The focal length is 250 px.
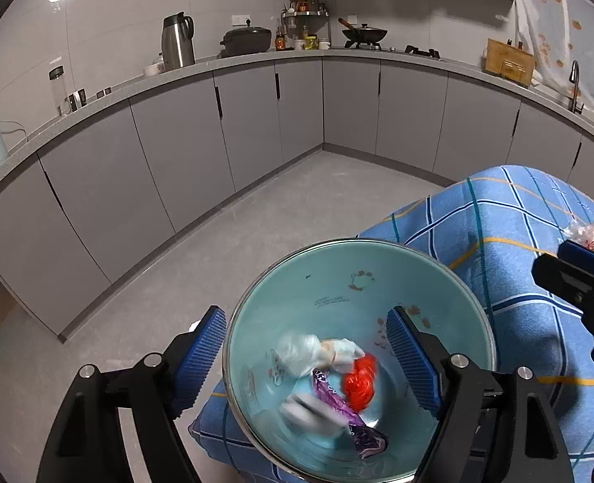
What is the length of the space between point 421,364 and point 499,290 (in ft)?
0.628

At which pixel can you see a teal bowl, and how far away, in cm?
(346,278), 28.3 cm

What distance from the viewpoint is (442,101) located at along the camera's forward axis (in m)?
1.095

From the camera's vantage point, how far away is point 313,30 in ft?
5.489

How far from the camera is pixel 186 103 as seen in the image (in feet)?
2.858

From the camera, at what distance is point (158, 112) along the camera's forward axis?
2.590ft

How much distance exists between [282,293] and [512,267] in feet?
0.787

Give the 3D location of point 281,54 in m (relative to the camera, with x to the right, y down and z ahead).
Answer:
(-0.090, -1.015, 1.102)

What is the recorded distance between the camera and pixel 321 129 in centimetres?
171.7

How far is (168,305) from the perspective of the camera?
926 millimetres

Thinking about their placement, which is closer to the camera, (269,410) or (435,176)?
(269,410)

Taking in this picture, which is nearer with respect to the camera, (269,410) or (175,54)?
(269,410)

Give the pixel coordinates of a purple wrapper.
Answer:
(341,404)

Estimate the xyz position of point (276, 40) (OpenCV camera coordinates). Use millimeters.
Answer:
(-183, -1661, 1606)

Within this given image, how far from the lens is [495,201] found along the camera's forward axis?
0.265 meters

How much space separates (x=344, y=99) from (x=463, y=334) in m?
1.663

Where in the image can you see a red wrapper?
(360, 379)

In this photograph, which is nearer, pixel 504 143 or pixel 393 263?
pixel 393 263

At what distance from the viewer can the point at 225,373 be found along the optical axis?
0.160 meters

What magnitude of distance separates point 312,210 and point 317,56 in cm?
102.0

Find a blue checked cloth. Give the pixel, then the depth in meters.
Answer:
(511, 229), 0.222 meters
